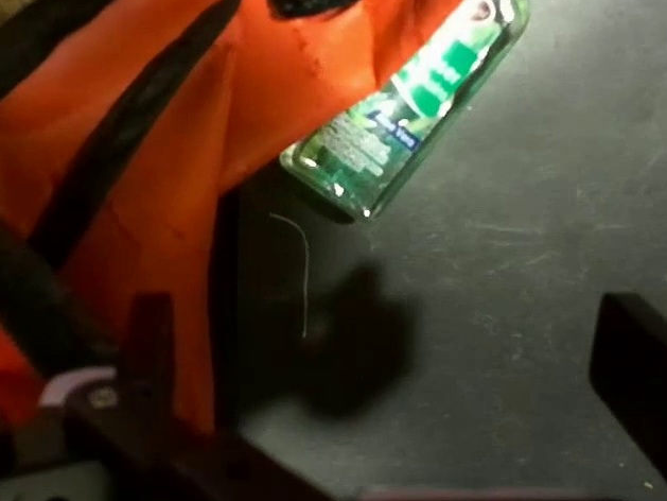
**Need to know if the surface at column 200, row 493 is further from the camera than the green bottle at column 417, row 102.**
no

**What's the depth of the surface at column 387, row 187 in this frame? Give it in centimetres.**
Depth: 24.9 centimetres.

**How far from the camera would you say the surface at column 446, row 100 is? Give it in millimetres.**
About 242 millimetres.

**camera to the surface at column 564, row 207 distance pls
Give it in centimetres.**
28.4 centimetres or so.

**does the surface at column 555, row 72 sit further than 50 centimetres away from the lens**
no

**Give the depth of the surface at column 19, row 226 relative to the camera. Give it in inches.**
It's about 8.1 inches away.

